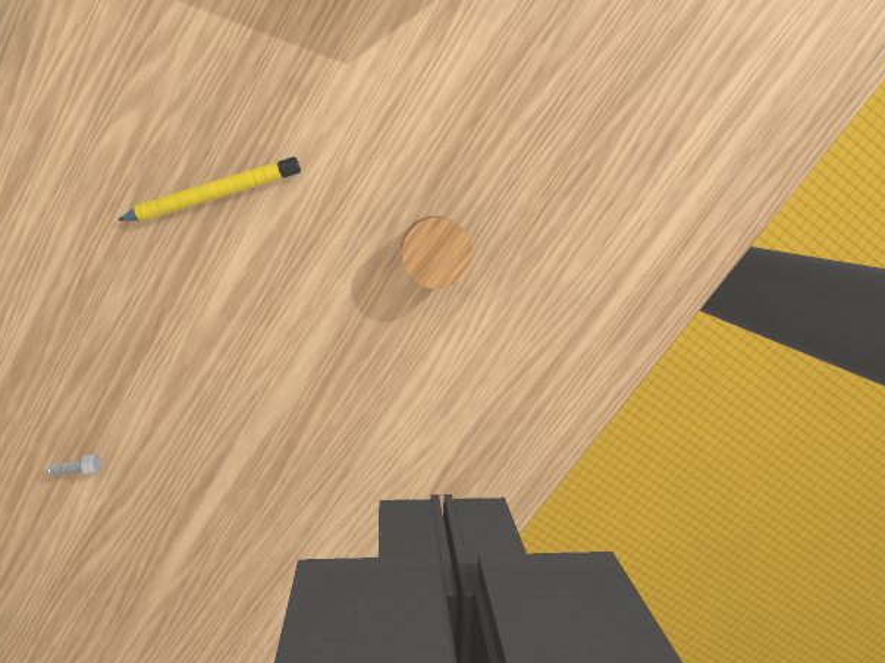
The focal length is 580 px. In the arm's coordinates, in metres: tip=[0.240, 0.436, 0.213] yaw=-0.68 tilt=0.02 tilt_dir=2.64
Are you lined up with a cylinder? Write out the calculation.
Cylinder: pixel (436, 251)
Going straight down, the gripper lands at: (409, 284)
Gap right in the picture ~ 0.016 m
Gap up in the picture ~ 0.025 m
Picture right, in the arm's axes = (cos(yaw), sin(yaw)) = (cos(-0.68), sin(-0.68)) = (0.778, -0.629)
Picture up, in the arm's axes = (-sin(yaw), cos(yaw)) = (0.629, 0.778)
Move = gap right * picture right + gap up * picture up = 0.016 * (0.778, -0.629) + 0.025 * (0.629, 0.778) = (0.028, 0.009) m
Target = tip + move = (0.240, 0.436) + (0.028, 0.009) = (0.268, 0.445) m
Distance to move = sqrt(0.028**2 + 0.009**2) = 0.029 m
Lined up (within 0.02 m)? 0.029 >= 0.02, so no
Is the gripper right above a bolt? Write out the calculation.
Bolt: pixel (82, 465)
Going straight down, the gripper lands at: (409, 284)
Gap right in the picture ~ -0.223 m
Gap up in the picture ~ -0.124 m
Picture right, in the arm's axes = (cos(yaw), sin(yaw)) = (cos(-0.68), sin(-0.68)) = (0.778, -0.629)
Picture up, in the arm's axes = (-sin(yaw), cos(yaw)) = (0.629, 0.778)
Move = gap right * picture right + gap up * picture up = -0.223 * (0.778, -0.629) + (-0.124) * (0.629, 0.778) = (-0.251, 0.044) m
Target = tip + move = (0.240, 0.436) + (-0.251, 0.044) = (-0.011, 0.480) m
Distance to move = sqrt((-0.251)**2 + 0.044**2) = 0.255 m
Lined up (within 0.02 m)? 0.255 >= 0.02, so no
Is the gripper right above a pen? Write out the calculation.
Pen: pixel (213, 189)
Going straight down, the gripper lands at: (409, 284)
Gap right in the picture ~ -0.119 m
Gap up in the picture ~ 0.060 m
Picture right, in the arm's axes = (cos(yaw), sin(yaw)) = (cos(-0.68), sin(-0.68)) = (0.778, -0.629)
Picture up, in the arm's axes = (-sin(yaw), cos(yaw)) = (0.629, 0.778)
Move = gap right * picture right + gap up * picture up = -0.119 * (0.778, -0.629) + 0.060 * (0.629, 0.778) = (-0.055, 0.122) m
Target = tip + move = (0.240, 0.436) + (-0.055, 0.122) = (0.185, 0.558) m
Distance to move = sqrt((-0.055)**2 + 0.122**2) = 0.134 m
Lined up (within 0.02 m)? 0.134 >= 0.02, so no
